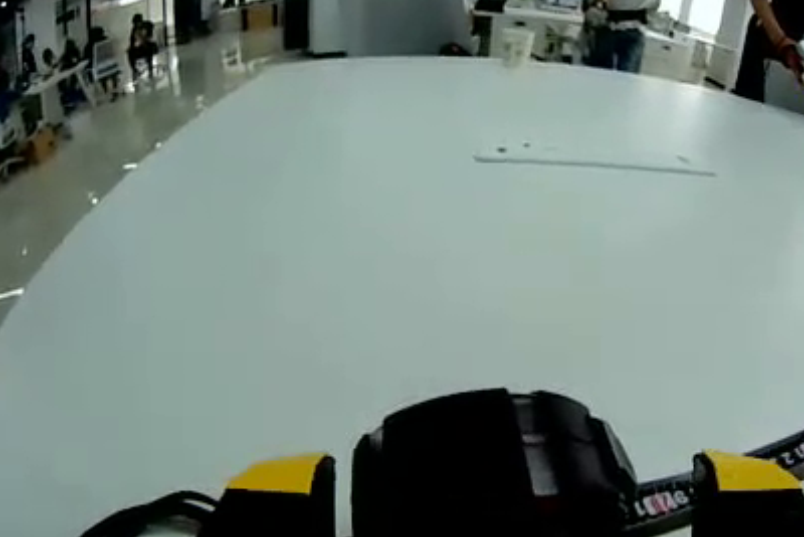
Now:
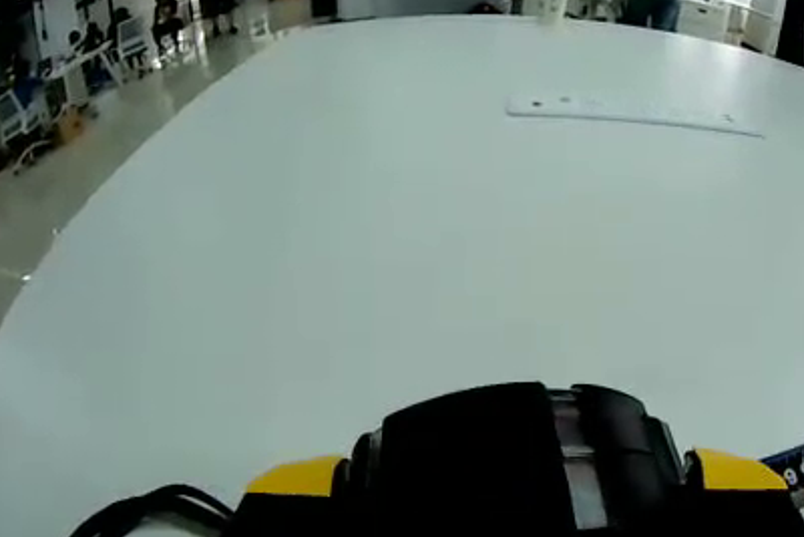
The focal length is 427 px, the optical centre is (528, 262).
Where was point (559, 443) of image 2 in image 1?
[521, 435]
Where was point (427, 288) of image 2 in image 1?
[403, 321]
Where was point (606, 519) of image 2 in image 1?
[556, 492]
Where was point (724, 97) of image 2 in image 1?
[682, 138]
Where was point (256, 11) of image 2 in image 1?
[229, 39]
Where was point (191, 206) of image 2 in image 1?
[178, 238]
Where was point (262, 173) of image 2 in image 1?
[245, 210]
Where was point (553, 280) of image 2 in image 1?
[517, 314]
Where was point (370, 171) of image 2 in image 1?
[348, 212]
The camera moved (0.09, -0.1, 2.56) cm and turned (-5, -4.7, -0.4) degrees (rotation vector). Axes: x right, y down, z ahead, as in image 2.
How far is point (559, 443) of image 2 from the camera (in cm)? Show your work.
Same point in image 1: (521, 435)
Lens distortion: too large to triangulate
Estimated depth ≈ 7.4 cm
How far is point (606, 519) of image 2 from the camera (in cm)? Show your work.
Same point in image 1: (556, 492)
Lens distortion: too large to triangulate
Estimated depth ≈ 6.6 cm
